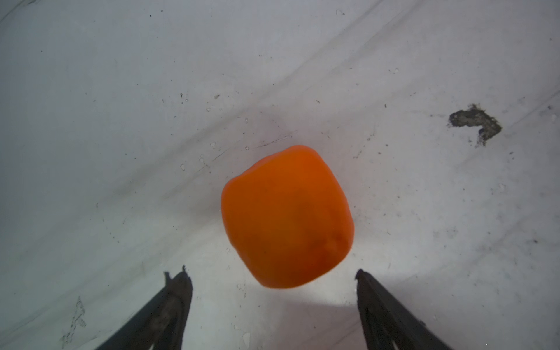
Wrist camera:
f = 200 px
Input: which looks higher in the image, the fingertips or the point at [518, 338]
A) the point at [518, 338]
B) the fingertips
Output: B
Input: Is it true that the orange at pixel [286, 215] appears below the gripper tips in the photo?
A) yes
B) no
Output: B
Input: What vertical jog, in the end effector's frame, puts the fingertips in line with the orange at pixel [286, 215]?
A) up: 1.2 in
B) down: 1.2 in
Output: A
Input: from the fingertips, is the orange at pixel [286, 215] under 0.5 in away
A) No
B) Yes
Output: A
